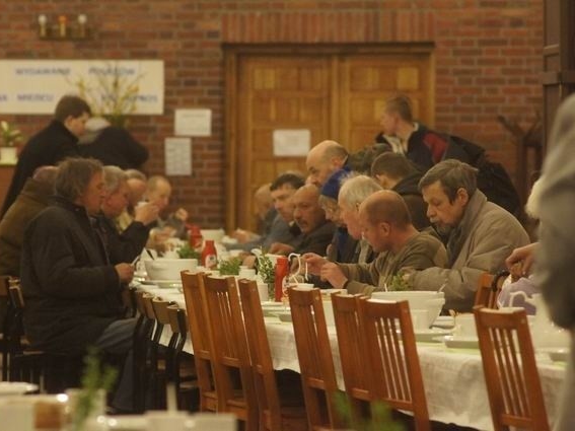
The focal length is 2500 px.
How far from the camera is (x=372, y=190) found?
461 inches

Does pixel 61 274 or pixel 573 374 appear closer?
pixel 573 374

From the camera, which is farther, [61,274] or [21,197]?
[21,197]

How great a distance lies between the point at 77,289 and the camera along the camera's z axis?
493 inches

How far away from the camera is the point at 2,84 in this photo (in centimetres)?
2091

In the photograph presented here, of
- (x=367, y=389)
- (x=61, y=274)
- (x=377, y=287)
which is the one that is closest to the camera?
(x=367, y=389)

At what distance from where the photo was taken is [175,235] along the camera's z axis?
63.5ft

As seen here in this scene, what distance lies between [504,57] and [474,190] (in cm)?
1003

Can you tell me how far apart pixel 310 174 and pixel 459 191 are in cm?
386

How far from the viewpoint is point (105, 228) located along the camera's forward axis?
1484 cm

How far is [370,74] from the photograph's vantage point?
823 inches

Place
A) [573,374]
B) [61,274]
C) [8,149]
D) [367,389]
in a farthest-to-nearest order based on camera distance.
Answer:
[8,149] → [61,274] → [367,389] → [573,374]

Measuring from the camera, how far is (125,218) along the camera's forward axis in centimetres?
1807

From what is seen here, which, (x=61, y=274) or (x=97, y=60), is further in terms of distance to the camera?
(x=97, y=60)

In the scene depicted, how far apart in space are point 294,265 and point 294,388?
60.1 inches

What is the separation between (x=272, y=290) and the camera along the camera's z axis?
10582 mm

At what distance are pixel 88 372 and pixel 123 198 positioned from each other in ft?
38.5

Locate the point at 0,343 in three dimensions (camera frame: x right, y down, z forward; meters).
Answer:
(-1.69, 0.75, 14.71)

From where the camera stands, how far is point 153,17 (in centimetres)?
2084

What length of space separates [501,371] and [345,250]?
19.5 feet

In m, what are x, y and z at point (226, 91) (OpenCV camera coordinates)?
(-0.51, -1.04, 20.91)

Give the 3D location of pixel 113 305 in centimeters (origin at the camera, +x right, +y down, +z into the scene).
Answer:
(-91, 47, 1300)

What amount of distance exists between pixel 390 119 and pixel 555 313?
39.1 ft
